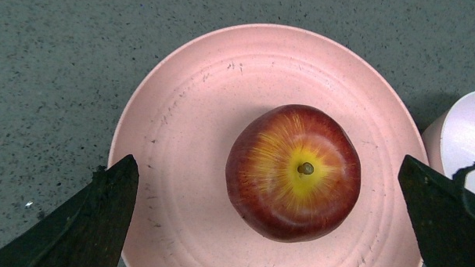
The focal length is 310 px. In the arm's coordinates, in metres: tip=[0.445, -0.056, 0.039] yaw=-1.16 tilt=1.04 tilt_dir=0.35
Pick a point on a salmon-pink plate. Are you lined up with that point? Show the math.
Salmon-pink plate: at (190, 243)
Spot straight below the gripper: (227, 228)
Offset right in the image ≈ -0.024 m
Offset up in the image ≈ -0.011 m
Image right, in the arm's axes = (cos(yaw), sin(yaw)) = (cos(-1.16), sin(-1.16)) = (0.399, -0.917)
Image up, in the arm's axes = (-sin(yaw), cos(yaw)) = (0.917, 0.399)
Move = offset right × image right + offset up × image up = -0.024 × (0.399, -0.917) + (-0.011) × (0.917, 0.399) = (-0.020, 0.018) m
New position = tip + move = (0.445, -0.056) + (-0.020, 0.018) = (0.425, -0.038) m
Length of the move = √((-0.020)² + 0.018²) = 0.027 m
Lined up (within 0.02 m)? 0.027 ≥ 0.02, so no
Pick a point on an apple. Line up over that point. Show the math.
Apple: at (294, 177)
Spot straight below the gripper: (227, 228)
Offset right in the image ≈ 0.029 m
Offset up in the image ≈ 0.016 m
Image right, in the arm's axes = (cos(yaw), sin(yaw)) = (cos(-1.16), sin(-1.16)) = (0.399, -0.917)
Image up, in the arm's axes = (-sin(yaw), cos(yaw)) = (0.917, 0.399)
Move = offset right × image right + offset up × image up = 0.029 × (0.399, -0.917) + 0.016 × (0.917, 0.399) = (0.026, -0.020) m
New position = tip + move = (0.445, -0.056) + (0.026, -0.020) = (0.471, -0.076) m
Length of the move = √(0.026² + (-0.020)²) = 0.033 m
Already lined up (within 0.02 m)? 0.033 ≥ 0.02, so no
